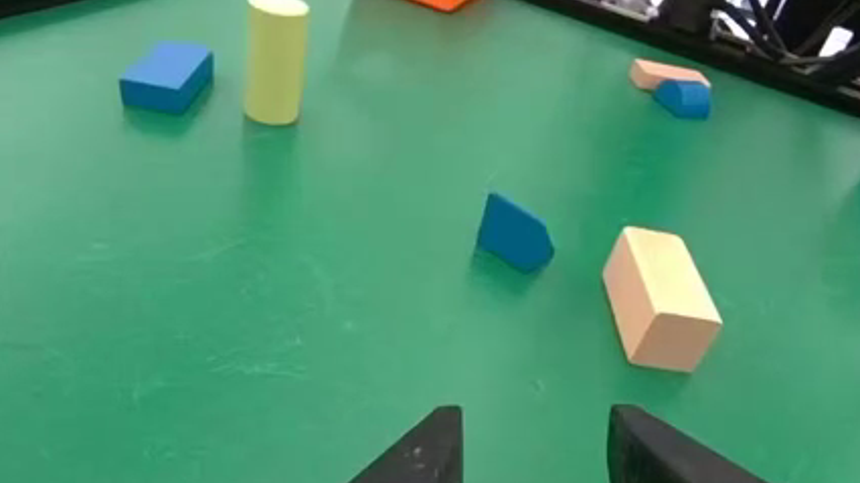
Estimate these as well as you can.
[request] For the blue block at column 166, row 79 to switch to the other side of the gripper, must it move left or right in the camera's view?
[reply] right
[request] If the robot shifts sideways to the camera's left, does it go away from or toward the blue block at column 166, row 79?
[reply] toward
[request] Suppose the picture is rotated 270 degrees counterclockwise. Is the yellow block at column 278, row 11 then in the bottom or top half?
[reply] top
